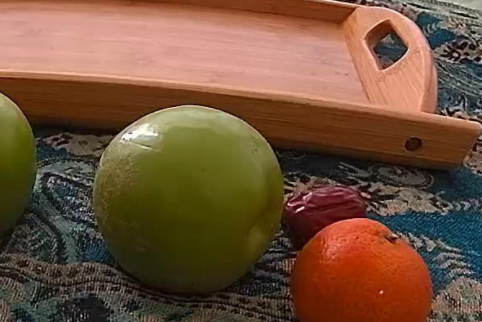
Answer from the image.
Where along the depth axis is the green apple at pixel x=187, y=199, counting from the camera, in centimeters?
16.8 centimeters.

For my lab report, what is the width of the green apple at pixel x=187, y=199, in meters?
0.057 meters.

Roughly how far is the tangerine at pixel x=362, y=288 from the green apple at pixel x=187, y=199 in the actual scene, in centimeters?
5.4 centimeters.

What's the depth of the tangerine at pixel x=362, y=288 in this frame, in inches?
6.3 inches.

